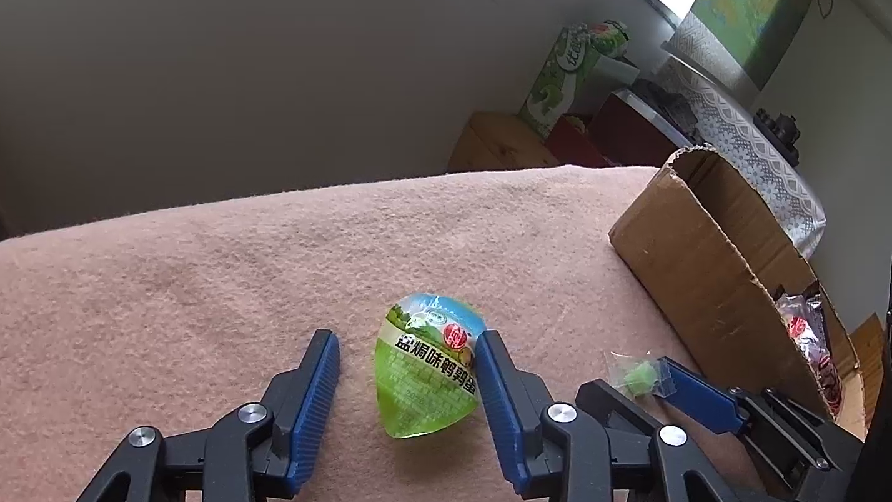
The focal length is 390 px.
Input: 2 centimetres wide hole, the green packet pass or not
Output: no
